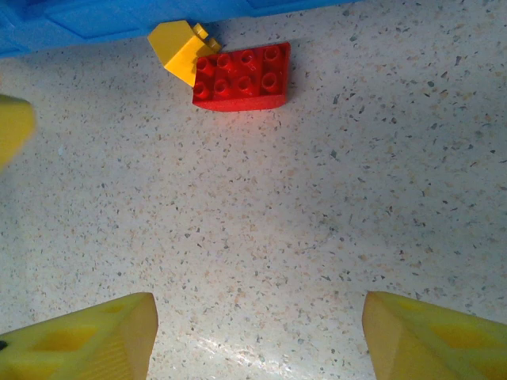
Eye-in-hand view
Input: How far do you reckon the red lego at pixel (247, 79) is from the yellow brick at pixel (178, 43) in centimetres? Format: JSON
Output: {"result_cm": 5.4}
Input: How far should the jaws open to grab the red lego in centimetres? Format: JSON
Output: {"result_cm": 3.6}
